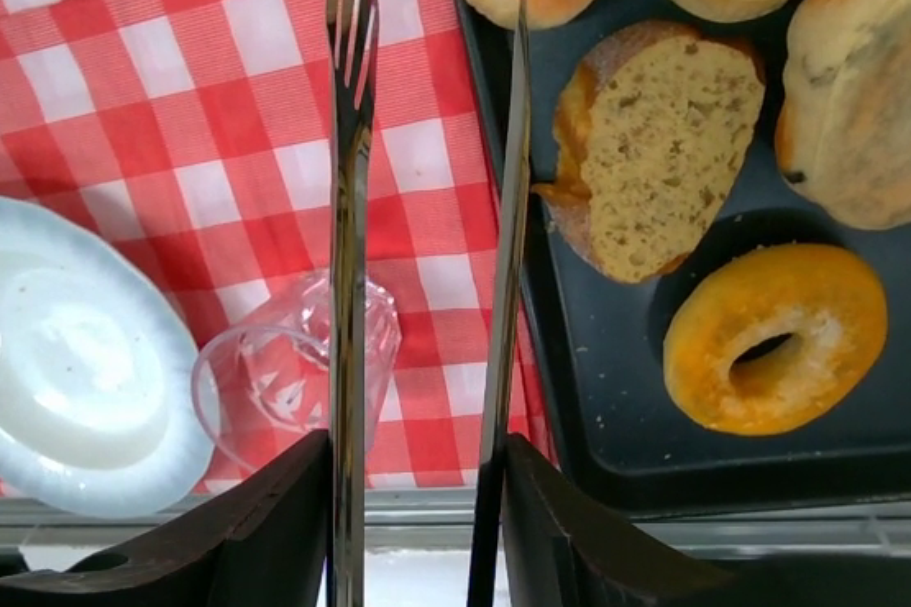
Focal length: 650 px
Question: If the black tray at (629, 448) were picked up and set down at the orange doughnut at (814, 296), which way would it have moved across the image: left or right?
Answer: right

Question: Hey, in this wrist-cam shot, is the orange doughnut down or up from the black tray at (629, 448)?
Answer: up

Question: I need to know whether the orange doughnut is too wide for fingers that open to 150 mm. Is it? Return a boolean.
Answer: false

